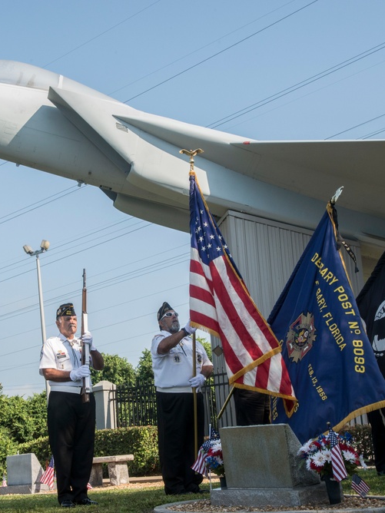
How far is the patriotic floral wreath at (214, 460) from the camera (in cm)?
571.1
